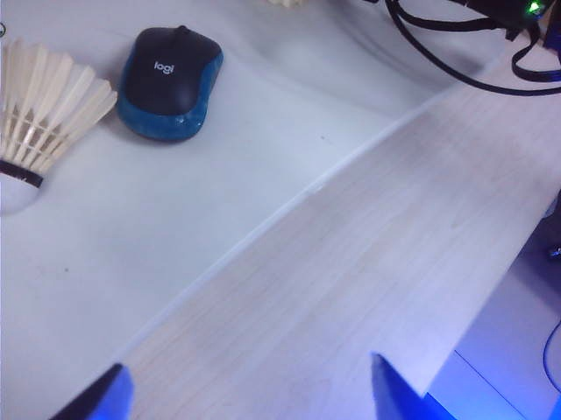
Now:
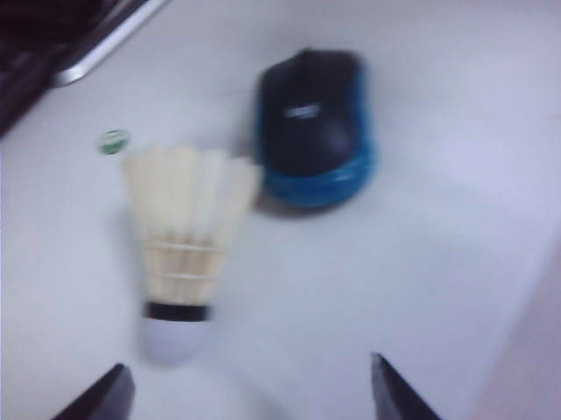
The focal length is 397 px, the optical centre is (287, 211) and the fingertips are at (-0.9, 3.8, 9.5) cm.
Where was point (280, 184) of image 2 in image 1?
[127, 110]
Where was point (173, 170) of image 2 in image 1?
[49, 68]
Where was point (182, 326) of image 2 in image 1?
[21, 185]
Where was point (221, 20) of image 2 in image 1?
out of view
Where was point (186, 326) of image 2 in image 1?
[24, 186]
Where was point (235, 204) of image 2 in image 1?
[88, 111]
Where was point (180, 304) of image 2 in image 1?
[24, 168]
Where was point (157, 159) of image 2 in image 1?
[39, 56]
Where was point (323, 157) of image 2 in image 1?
[168, 106]
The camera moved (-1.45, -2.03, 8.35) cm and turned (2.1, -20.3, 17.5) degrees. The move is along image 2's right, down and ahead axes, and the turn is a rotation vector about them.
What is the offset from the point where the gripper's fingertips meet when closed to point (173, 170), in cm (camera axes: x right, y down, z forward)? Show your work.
Match in image 1: (49, 68)
Lens distortion: small
With the camera's turn undone = (49, 68) rotated by (-2.1, 20.3, -17.5) degrees = (188, 150)
Shift in y = 150 - 170 = -20 px
Pixels from centre = 150 - 211 = -61 px
Depth = (focal length * move down - pixels from centre * move ahead) / shift = (397 * (-2.03) - (-61) * 8.35) / (-20) = (-805.91 - (-509.35)) / (-20) = -296.56 / (-20) = 14.8 cm
Right of the camera = (x - centre x) * depth / focal length = (173 - 287) * 14.8 / 397 = -4.2 cm
Down from the camera = (y - centre y) * depth / focal length = (170 - 211) * 14.8 / 397 = -1.5 cm
From the fingertips = (right, down, depth) - fingertips = (-4.2, -1.5, 14.8) - (-0.9, 3.8, 9.5) = (-3.3, -5.3, 5.3) cm
Would the fingertips close on that exact spot? no
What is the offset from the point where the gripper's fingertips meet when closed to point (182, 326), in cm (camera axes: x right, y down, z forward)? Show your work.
Match in image 1: (21, 185)
Lens distortion: small
With the camera's turn undone = (21, 185) rotated by (-2.1, 20.3, -17.5) degrees = (195, 252)
Shift in y = 252 - 326 = -74 px
Pixels from centre = 252 - 211 = 41 px
Depth = (focal length * move down - pixels from centre * move ahead) / shift = (397 * (-2.03) - 41 * 8.35) / (-74) = (-805.91 - 342.35) / (-74) = -1148.26 / (-74) = 15.5 cm
Right of the camera = (x - centre x) * depth / focal length = (182 - 287) * 15.5 / 397 = -4.1 cm
Down from the camera = (y - centre y) * depth / focal length = (326 - 211) * 15.5 / 397 = 4.5 cm
From the fingertips = (right, down, depth) - fingertips = (-4.1, 4.5, 15.5) - (-0.9, 3.8, 9.5) = (-3.2, 0.7, 6.0) cm
Would the fingertips close on that exact spot? no
